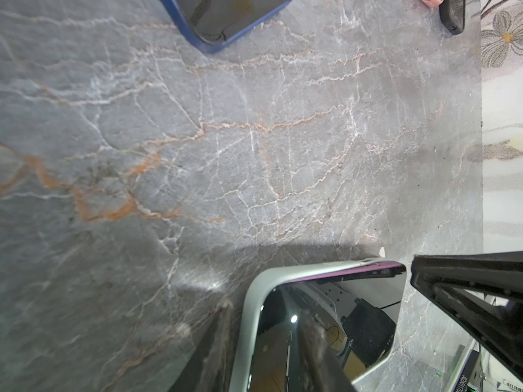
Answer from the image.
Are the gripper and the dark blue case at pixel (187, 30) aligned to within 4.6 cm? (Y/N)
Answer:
N
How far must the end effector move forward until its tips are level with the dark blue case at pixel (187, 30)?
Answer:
4.0 cm.
